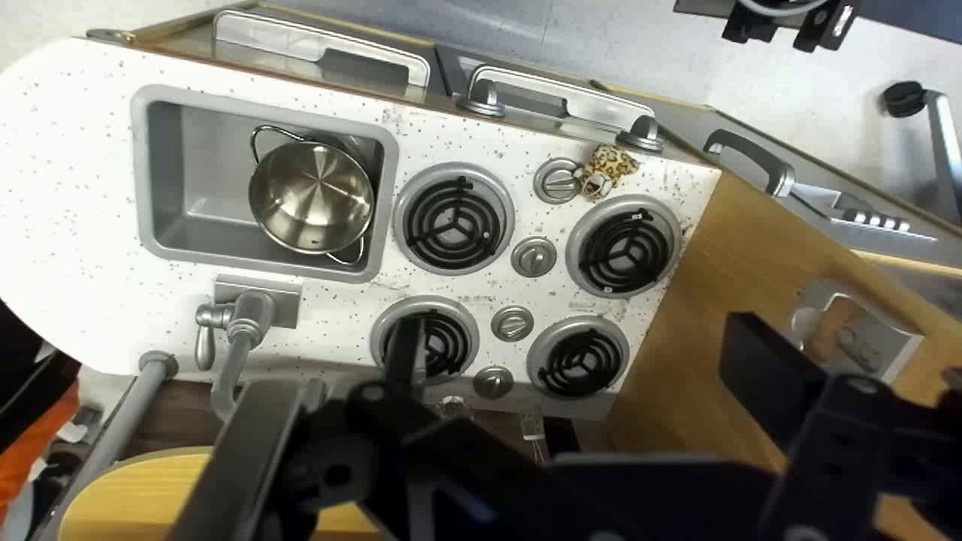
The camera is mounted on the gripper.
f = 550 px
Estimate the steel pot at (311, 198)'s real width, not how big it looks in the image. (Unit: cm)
Just about 12.7 cm.
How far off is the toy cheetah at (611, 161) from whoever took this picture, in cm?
Maybe 57.8 cm.
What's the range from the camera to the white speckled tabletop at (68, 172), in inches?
I'd estimate 21.2 in.
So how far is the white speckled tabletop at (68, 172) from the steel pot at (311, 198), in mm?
About 227 mm apart.
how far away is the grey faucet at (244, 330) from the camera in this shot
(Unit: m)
Maybe 0.567 m.
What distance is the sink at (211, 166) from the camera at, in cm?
60.2 cm, roughly.
